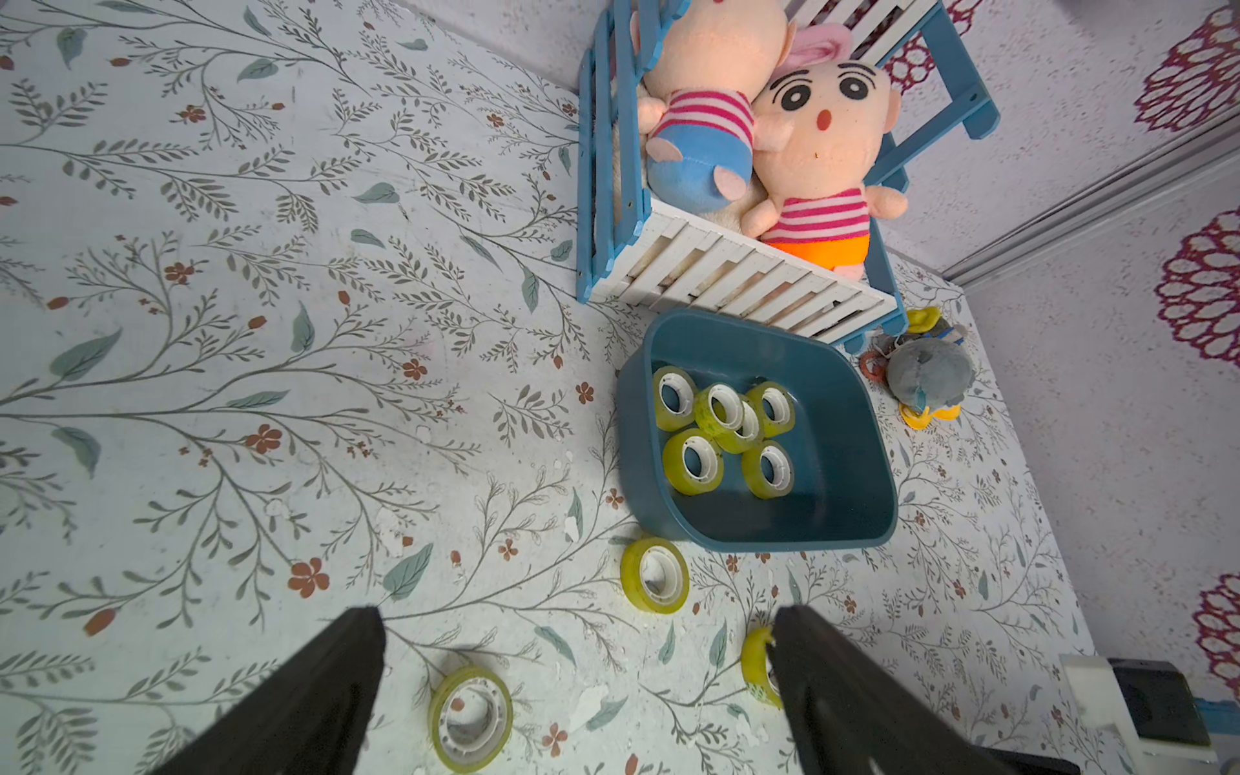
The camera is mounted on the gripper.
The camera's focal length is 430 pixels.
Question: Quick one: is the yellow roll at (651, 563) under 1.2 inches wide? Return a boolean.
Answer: false

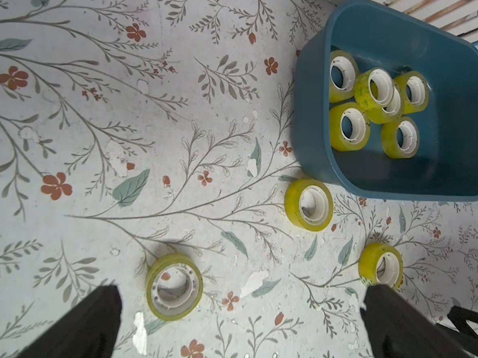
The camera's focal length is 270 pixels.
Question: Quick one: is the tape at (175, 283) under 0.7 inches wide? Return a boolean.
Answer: false

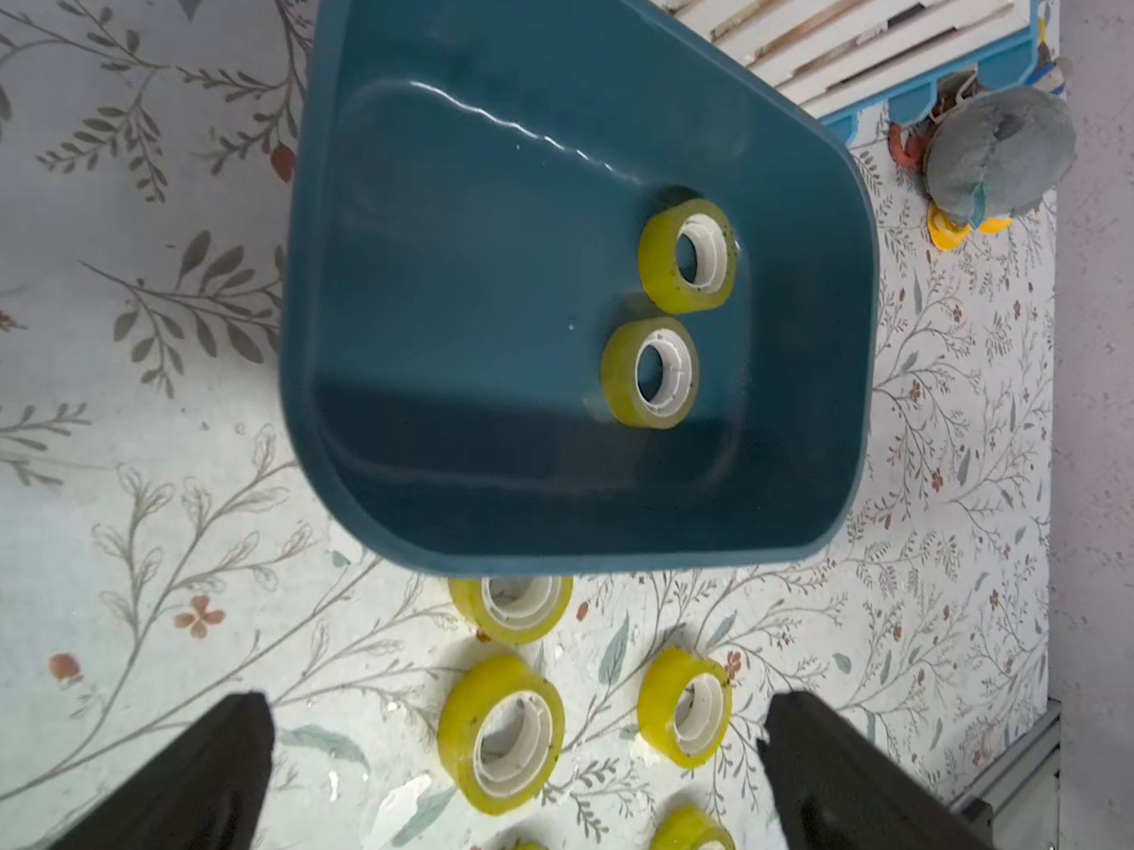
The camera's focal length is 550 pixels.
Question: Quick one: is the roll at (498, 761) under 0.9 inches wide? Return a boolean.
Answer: false

